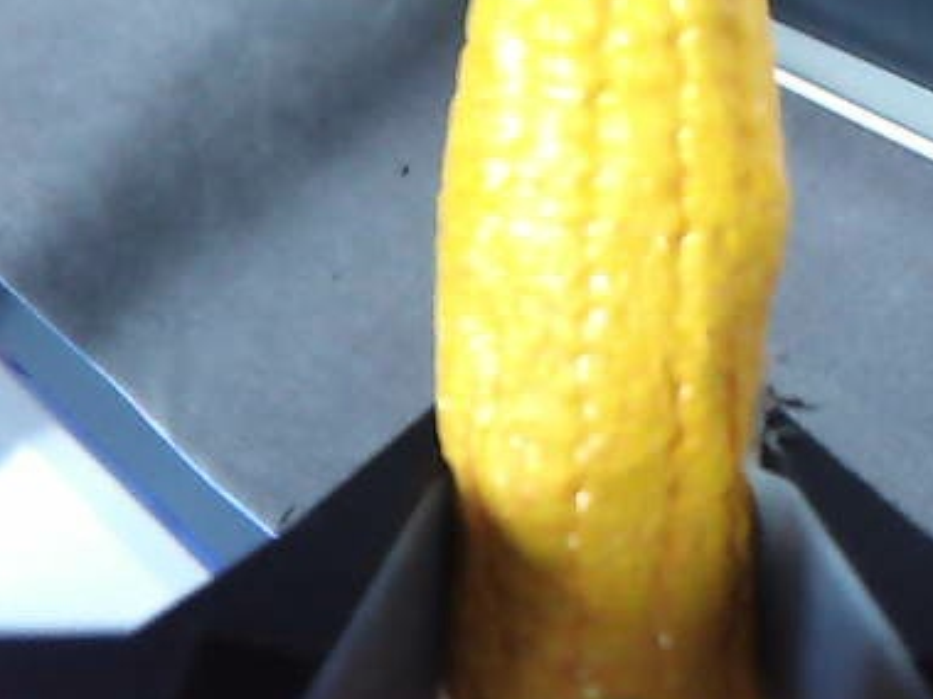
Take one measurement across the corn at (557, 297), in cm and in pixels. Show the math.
Real size ≈ 3.2 cm
Opposite edges: (434, 294), (768, 304)
Apparent size = √((768 − 434)² + (304 − 294)²) = 334 px
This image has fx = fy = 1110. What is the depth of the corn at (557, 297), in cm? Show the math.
Depth = focal length × real size / apparent size = 1110 × 3.2 / 334 = 10.6 cm
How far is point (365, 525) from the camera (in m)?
0.097
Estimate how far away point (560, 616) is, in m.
0.099
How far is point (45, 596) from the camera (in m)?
0.457
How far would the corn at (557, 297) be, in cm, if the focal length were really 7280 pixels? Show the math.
Depth = focal length × real size / apparent size = 7280 × 3.2 / 334 = 69.7 cm
